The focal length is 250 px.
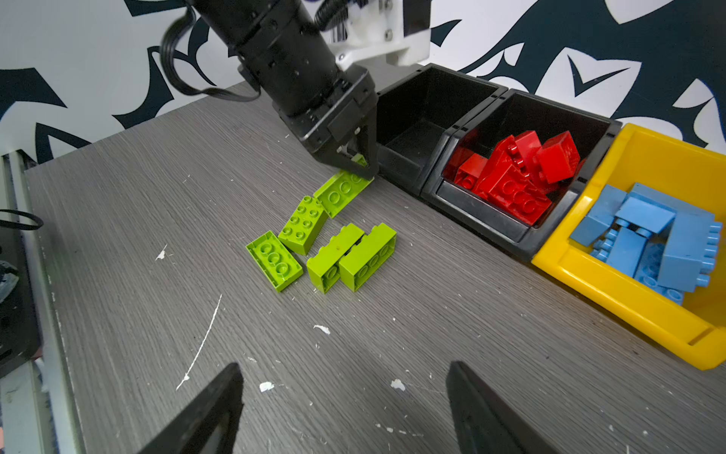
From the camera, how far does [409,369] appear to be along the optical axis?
21.0 cm

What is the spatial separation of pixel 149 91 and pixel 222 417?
66.0cm

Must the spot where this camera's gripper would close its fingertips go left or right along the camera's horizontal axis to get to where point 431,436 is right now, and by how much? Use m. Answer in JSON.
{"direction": "right", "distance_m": 0.062}

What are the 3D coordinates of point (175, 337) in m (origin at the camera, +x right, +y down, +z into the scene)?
(-0.158, 0.094, 0.234)

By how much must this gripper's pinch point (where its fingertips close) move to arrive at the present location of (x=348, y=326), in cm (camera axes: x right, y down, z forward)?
(0.2, 3.4, 13.9)

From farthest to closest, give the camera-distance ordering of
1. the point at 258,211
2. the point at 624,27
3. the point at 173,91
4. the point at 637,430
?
the point at 173,91, the point at 624,27, the point at 258,211, the point at 637,430

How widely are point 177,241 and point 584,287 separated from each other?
16.16 inches

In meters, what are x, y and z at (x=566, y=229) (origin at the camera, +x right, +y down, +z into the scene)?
(0.187, 0.001, 0.217)

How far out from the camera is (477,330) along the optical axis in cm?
22.6

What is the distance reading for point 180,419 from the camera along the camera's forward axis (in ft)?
0.217

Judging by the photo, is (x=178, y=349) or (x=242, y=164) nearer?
(x=178, y=349)

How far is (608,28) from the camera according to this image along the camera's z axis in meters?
0.394

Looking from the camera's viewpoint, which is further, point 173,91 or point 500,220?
point 173,91

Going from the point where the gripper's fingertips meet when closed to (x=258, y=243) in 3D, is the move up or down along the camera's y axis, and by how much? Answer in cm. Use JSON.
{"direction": "up", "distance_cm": 3.5}

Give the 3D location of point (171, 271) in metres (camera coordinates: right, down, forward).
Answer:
(-0.192, 0.044, 0.278)

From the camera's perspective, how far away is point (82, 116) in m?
0.473

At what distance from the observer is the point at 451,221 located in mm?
302

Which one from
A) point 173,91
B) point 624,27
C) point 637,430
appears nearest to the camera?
point 637,430

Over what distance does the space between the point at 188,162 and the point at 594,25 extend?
66.9cm

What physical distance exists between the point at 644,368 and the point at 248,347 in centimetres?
32.7

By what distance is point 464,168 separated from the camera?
30.2 centimetres

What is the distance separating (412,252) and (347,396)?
145mm

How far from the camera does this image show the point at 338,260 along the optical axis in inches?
9.58

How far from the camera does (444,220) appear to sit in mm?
304

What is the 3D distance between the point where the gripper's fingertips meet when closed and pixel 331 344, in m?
0.138

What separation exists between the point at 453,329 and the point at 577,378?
9.5cm

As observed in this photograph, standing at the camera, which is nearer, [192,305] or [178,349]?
[178,349]
